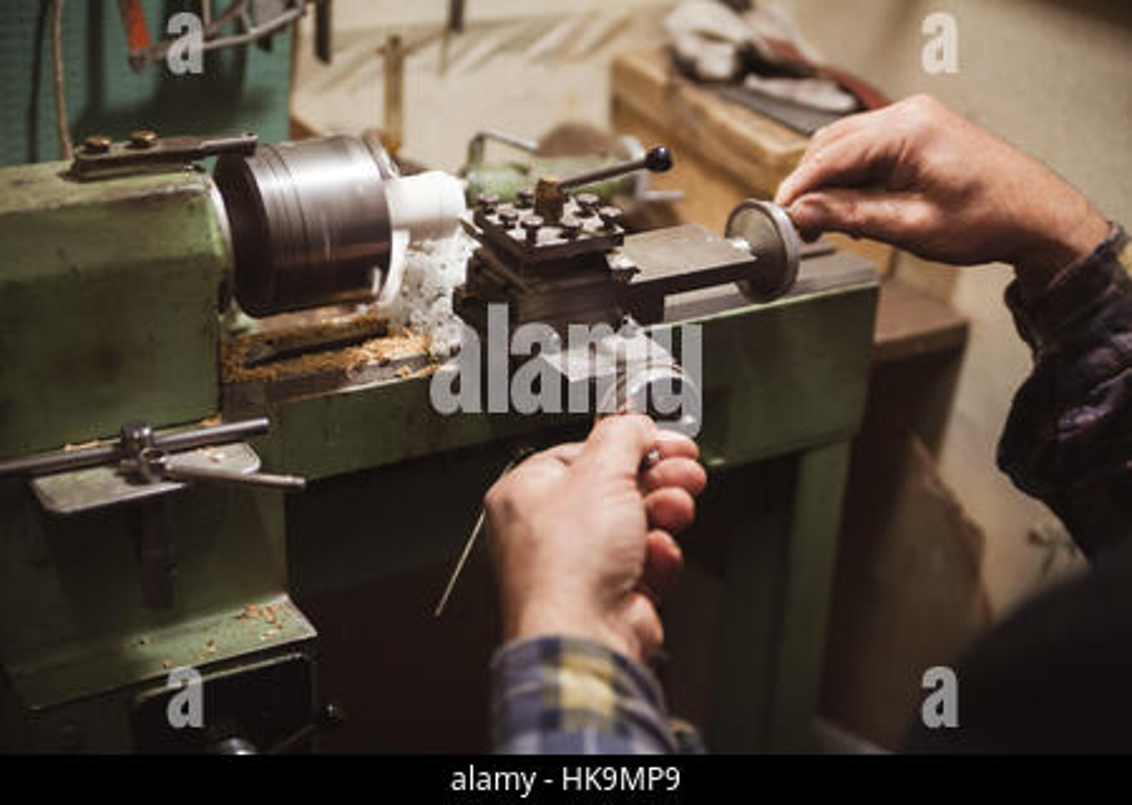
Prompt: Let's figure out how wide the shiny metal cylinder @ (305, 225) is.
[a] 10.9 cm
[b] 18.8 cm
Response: [a]

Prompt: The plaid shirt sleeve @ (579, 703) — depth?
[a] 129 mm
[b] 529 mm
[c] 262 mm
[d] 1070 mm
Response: [d]

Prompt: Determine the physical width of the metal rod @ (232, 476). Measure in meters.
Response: 0.008 m

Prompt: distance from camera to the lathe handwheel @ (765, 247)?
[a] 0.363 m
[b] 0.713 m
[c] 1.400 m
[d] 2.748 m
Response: [c]

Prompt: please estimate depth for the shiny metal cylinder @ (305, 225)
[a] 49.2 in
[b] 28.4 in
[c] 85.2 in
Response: [a]

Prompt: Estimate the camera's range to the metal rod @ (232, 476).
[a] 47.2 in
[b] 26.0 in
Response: [a]

